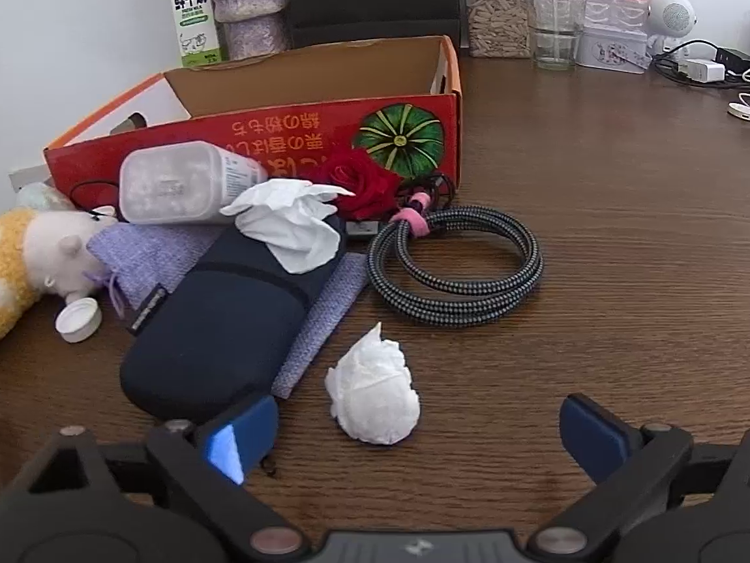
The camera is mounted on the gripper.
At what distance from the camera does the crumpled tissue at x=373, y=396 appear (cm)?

The camera is 17.6 cm from the crumpled tissue at x=373, y=396.

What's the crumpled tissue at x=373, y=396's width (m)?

Around 0.035 m, I'd say.

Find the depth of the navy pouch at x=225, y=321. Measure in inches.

Approximately 7.7 in.

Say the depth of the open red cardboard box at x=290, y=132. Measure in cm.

About 29.9 cm from the camera.

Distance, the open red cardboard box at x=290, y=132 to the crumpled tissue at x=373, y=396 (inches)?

Approximately 7.8 in.

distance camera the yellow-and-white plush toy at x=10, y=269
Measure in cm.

22.8 cm or so.

